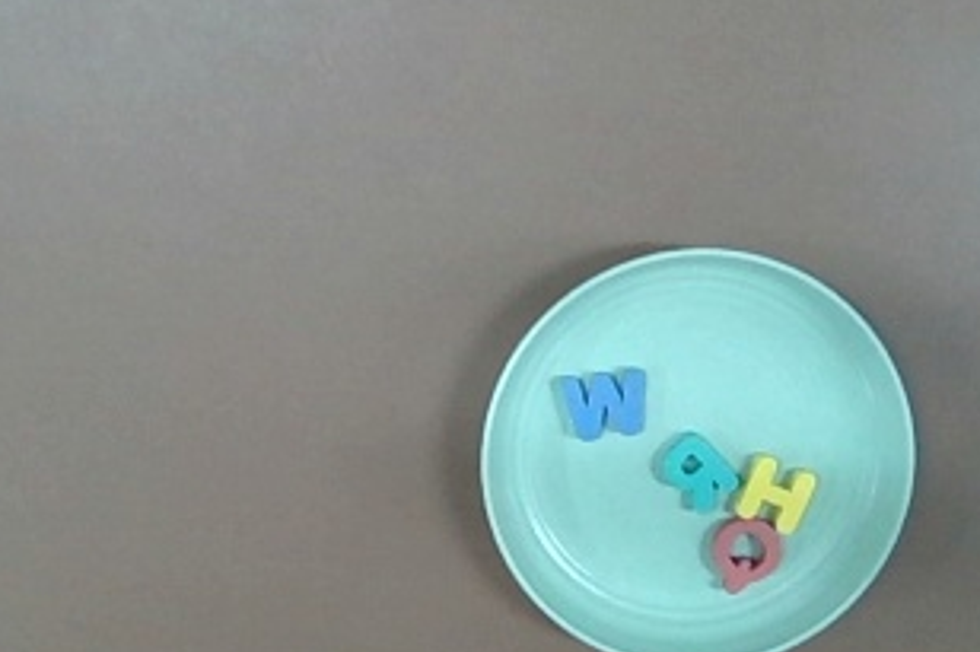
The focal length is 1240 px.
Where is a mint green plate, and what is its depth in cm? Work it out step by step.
Pixel: (765, 367)
Edges: (545, 612), (851, 306)
Apparent size = sqrt((851 - 545)^2 + (612 - 306)^2) = 433 px
Physical size ≈ 20.0 cm
Depth = focal length * physical size / apparent size = 1240 * 20.0 / 433 = 57.3 cm
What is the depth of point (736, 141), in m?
0.576
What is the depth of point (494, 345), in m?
0.589
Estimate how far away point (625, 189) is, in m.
0.579
